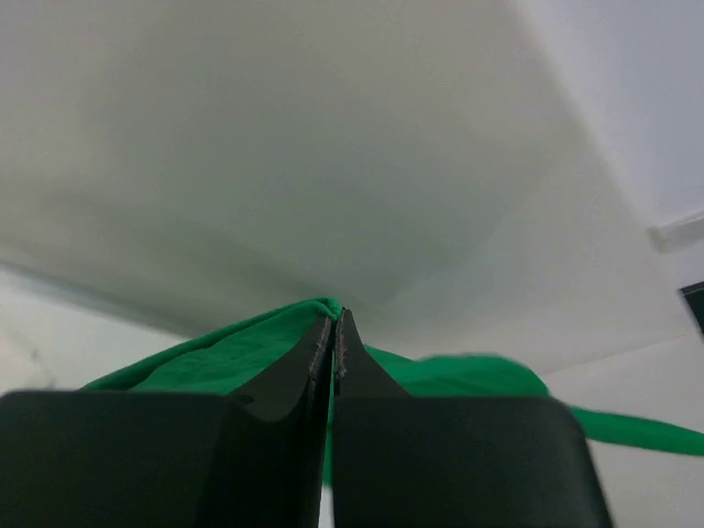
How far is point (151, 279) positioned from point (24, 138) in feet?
0.722

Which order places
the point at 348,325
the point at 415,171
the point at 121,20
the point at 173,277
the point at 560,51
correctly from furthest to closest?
the point at 173,277 > the point at 415,171 > the point at 560,51 > the point at 121,20 > the point at 348,325

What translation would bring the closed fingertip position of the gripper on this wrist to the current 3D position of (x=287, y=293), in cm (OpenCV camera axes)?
(-7.7, 1.6, 40.9)

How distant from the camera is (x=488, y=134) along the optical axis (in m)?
0.348

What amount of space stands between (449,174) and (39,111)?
32.2 cm

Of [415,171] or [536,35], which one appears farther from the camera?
[415,171]

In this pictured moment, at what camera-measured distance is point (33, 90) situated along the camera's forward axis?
29.4cm

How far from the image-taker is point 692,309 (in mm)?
746

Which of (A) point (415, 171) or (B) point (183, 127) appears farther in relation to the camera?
(A) point (415, 171)

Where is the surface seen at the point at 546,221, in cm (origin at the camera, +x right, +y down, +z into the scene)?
(20.5, -4.9, 45.5)

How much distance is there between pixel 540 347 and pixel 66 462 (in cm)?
84.8

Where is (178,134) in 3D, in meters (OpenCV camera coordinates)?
(-0.134, -0.103, 0.332)

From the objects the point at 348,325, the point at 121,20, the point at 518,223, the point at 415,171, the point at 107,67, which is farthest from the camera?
the point at 518,223

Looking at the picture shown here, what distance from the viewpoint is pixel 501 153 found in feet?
1.201

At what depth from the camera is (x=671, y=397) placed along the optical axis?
0.783 meters

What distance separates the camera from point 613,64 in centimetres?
34.4

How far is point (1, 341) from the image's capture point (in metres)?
0.424

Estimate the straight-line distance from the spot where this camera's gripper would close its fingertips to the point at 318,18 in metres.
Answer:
0.202

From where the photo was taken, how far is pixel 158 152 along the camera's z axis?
0.346 meters

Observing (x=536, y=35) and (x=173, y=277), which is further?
(x=173, y=277)

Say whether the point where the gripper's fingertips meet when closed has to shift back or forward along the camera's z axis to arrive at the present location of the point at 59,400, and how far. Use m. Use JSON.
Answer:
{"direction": "back", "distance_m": 0.115}

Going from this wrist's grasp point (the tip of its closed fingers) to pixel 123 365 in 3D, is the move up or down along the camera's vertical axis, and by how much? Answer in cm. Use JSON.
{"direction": "down", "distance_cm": 10.0}

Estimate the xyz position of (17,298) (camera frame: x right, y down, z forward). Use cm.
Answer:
(-36.0, 3.3, 45.9)

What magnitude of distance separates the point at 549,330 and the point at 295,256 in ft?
1.548

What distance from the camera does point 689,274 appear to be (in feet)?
2.262

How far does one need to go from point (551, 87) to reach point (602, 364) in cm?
75.0

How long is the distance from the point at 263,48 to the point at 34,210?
0.285 m
